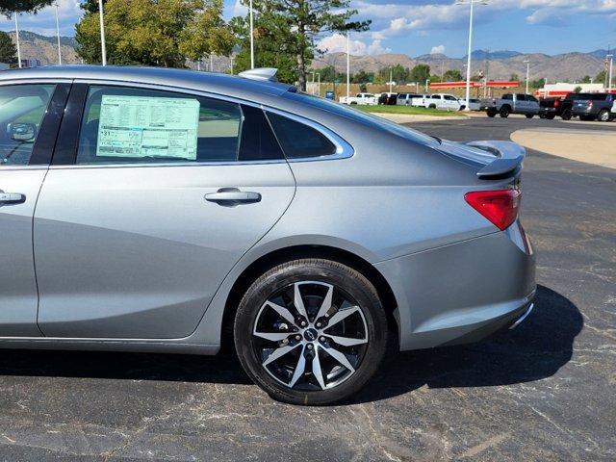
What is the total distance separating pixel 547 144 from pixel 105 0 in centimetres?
5122

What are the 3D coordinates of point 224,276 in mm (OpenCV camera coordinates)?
(-417, 229, 3367)

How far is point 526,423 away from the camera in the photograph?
3.38m

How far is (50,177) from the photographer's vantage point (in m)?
3.40

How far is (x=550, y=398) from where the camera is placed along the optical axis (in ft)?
12.0

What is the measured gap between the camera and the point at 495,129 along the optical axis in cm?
2914

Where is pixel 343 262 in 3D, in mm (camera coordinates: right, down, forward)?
(177, 157, 3383)

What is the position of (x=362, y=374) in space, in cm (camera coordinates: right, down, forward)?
(28, 74, 345)

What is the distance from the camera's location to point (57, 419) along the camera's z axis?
3365 mm

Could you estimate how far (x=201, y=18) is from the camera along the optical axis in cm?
5375

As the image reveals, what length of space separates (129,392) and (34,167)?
1.30 meters

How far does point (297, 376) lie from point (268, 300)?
0.44m

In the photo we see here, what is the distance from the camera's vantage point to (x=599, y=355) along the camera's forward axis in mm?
4242

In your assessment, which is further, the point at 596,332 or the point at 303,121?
the point at 596,332

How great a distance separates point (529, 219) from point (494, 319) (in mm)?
5455

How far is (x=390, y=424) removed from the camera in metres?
3.35

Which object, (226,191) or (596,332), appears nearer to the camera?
(226,191)

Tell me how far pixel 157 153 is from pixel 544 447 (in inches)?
93.4

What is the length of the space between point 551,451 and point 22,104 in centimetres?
320

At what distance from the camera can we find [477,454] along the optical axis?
3.09 m
